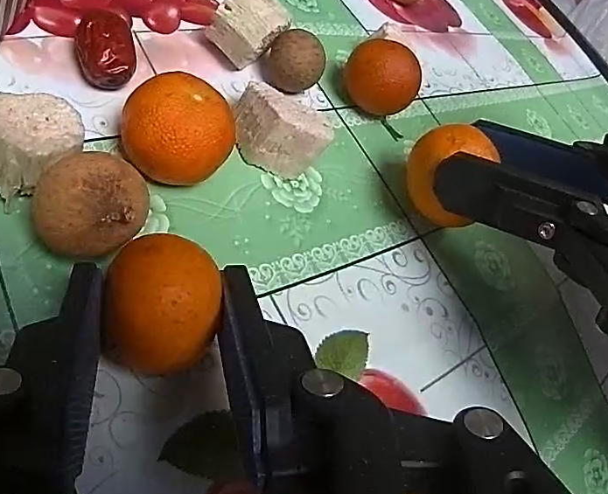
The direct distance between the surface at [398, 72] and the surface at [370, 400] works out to 14.7 centimetres.
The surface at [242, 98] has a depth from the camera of 17.0 centimetres.
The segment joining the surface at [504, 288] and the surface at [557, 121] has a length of 17.2 centimetres.
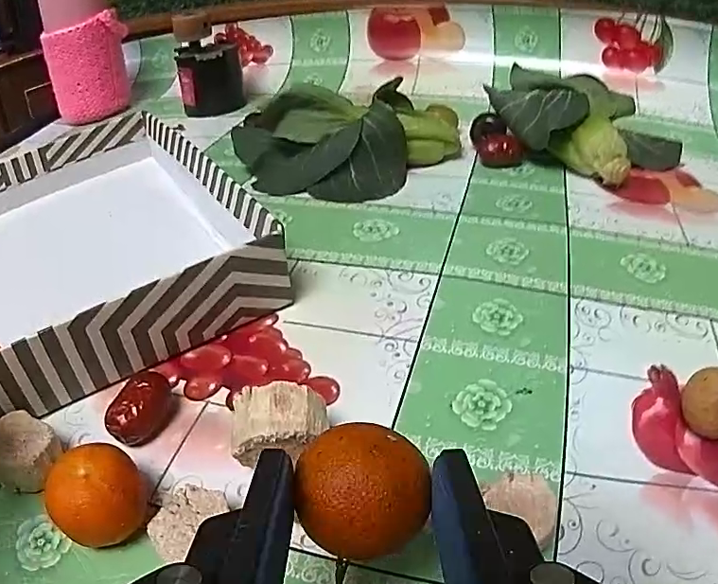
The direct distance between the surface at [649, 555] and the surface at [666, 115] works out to 40.0 centimetres.
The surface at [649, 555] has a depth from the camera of 14.5 centimetres.
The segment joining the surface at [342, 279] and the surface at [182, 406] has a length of 9.5 centimetres.
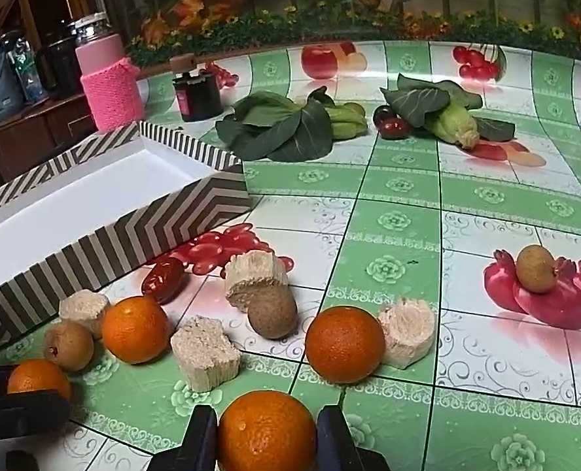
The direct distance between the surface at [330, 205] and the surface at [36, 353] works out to 20.9 centimetres.
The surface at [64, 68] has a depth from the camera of 126.5 centimetres.
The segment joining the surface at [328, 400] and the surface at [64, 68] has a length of 157.6 centimetres.
